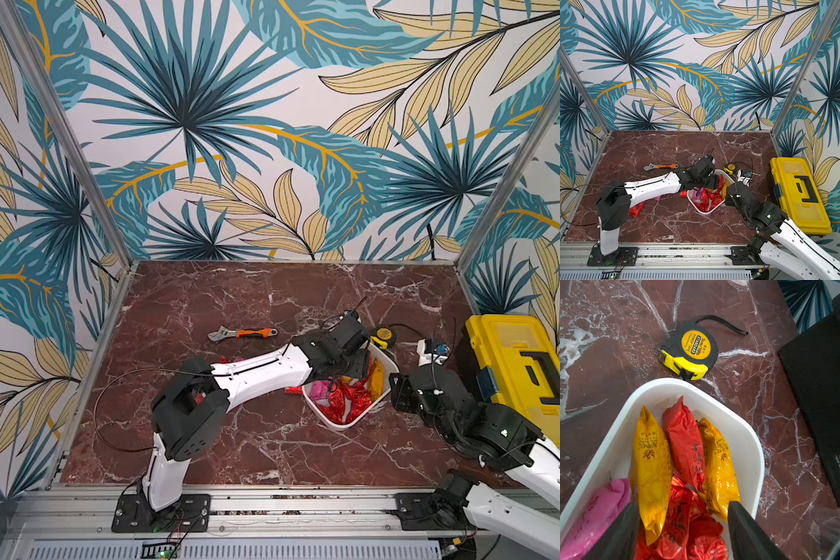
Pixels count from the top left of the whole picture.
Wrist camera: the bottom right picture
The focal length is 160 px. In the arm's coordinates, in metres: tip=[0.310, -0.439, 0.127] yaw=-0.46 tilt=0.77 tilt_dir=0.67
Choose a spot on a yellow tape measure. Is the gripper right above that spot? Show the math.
Yellow tape measure: at (690, 350)
Spot straight below the gripper: (663, 492)
Gap right in the image ≈ 0.041 m
Gap up in the image ≈ 0.156 m
Image right, in the arm's axes = (cos(yaw), sin(yaw)) = (cos(-0.46), sin(-0.46)) = (0.896, -0.444)
Image up, in the arm's axes = (-sin(yaw), cos(yaw)) = (0.444, 0.896)
Move = gap right × image right + gap up × image up = 0.041 × (0.896, -0.444) + 0.156 × (0.444, 0.896) = (0.106, 0.122) m
Goal = tip + move = (0.310, -0.439) + (0.106, 0.122) = (0.416, -0.317) m
Distance to move = √(0.106² + 0.122²) = 0.162 m
Lined up (within 0.02 m)? 0.162 ≥ 0.02, so no
